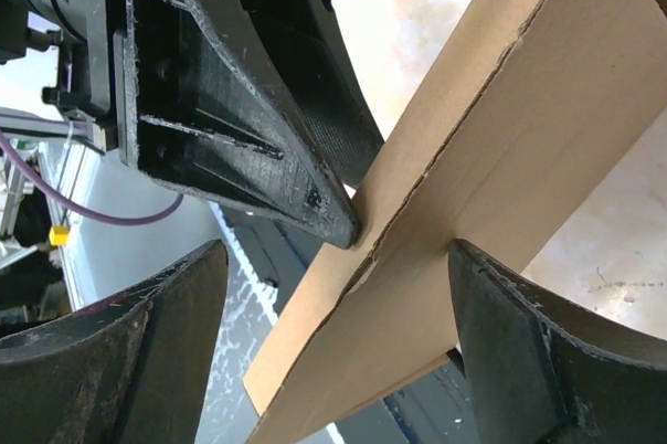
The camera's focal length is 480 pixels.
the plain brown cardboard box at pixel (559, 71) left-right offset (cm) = right: 6.4
